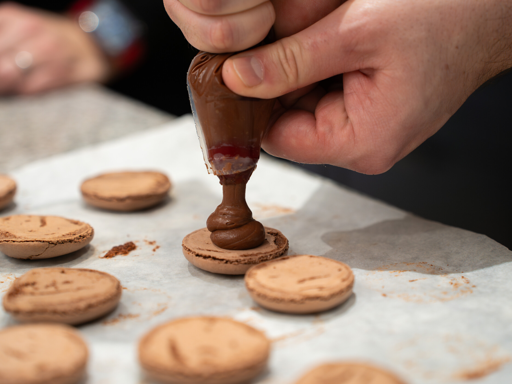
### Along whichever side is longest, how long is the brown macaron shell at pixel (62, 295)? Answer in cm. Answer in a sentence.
The physical length of the brown macaron shell at pixel (62, 295) comes to roughly 4.1 centimetres.

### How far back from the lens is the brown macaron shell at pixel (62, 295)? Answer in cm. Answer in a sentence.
The z-distance from the camera to the brown macaron shell at pixel (62, 295) is 24.7 centimetres.

